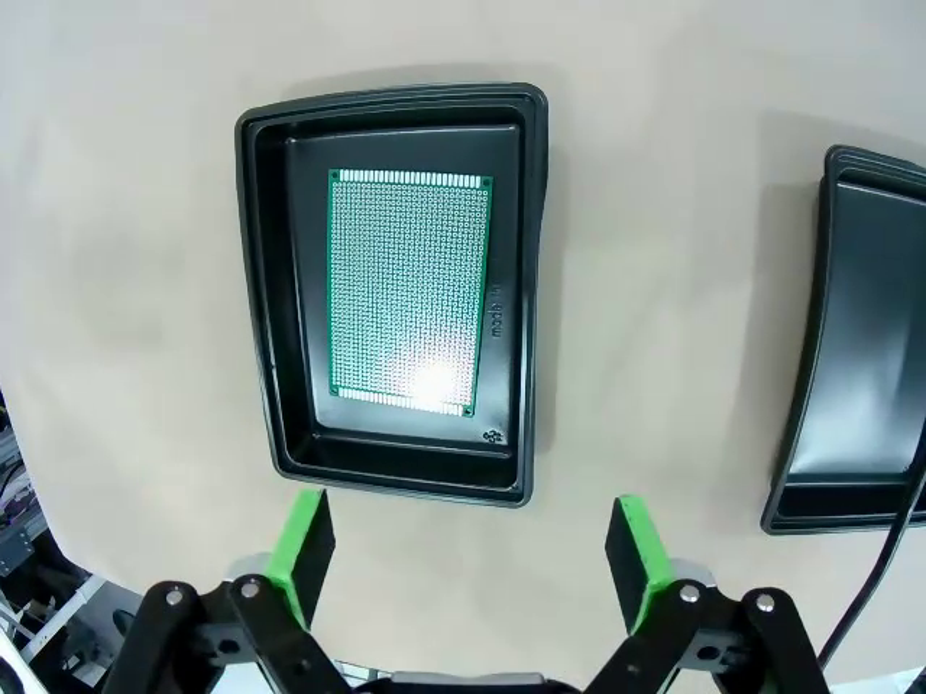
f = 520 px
The object referred to as the board is roughly 11.9 cm long.
Side to side, the width of the board is about 8.0 cm.
Taking depth into account, the board @ (407, 276) and the empty tray @ (867, 363) are 24.5 cm apart.
The distance between the lens and the board is 24.7 cm.
